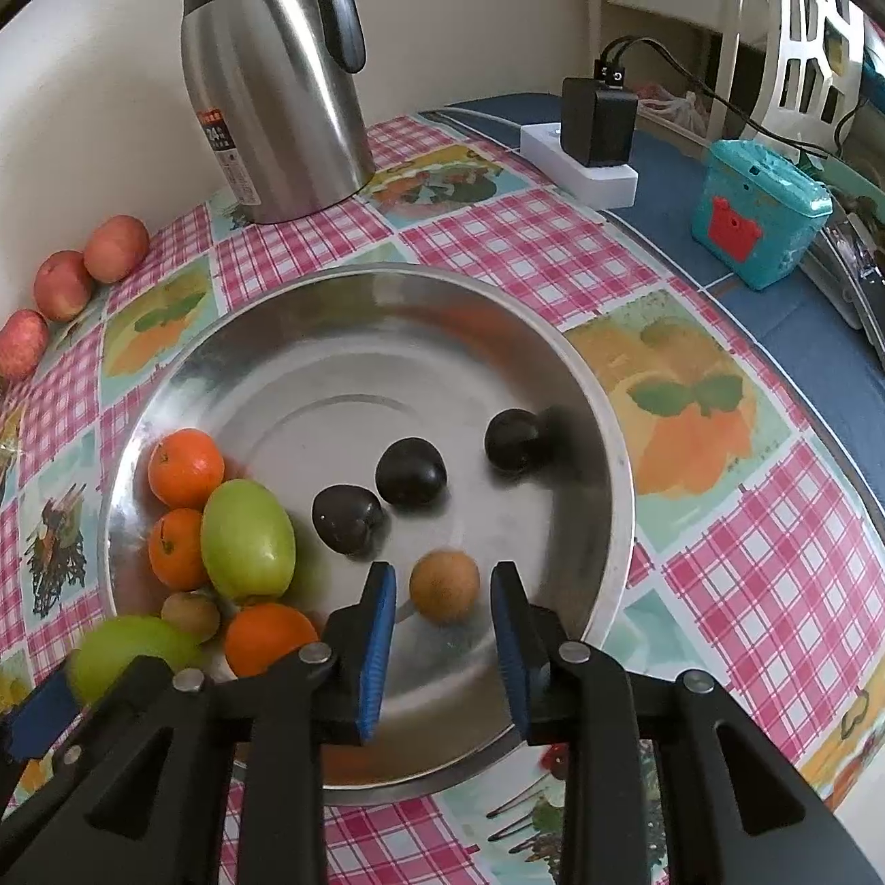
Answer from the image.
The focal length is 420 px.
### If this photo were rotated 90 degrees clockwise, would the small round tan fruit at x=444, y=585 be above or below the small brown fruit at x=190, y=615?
Below.

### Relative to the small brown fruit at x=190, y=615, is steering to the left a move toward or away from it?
Toward.

